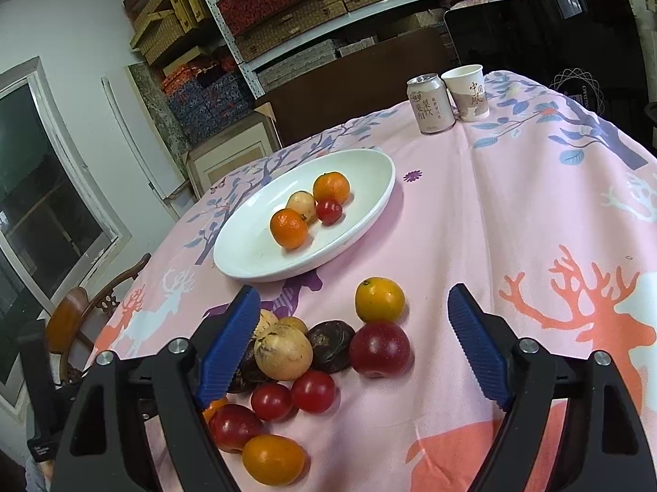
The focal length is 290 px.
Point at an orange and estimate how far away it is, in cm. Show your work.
Pixel: (287, 227)
Edges: (277, 212), (299, 245)
Size in pixels = sqrt((299 - 277)**2 + (245 - 212)**2) = 40 px
True size ~ 4.3 cm
Distance from the camera = focal length * true size / size in pixels = 290 * 4.3 / 40 = 31.2 cm
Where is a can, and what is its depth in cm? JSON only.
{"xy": [426, 90], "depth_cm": 40.6}
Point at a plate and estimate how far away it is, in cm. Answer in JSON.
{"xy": [246, 251], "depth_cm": 35.6}
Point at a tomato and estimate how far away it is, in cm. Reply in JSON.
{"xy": [313, 390], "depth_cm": 15.6}
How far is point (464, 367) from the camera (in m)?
0.144
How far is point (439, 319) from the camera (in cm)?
18.3
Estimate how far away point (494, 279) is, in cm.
18.5
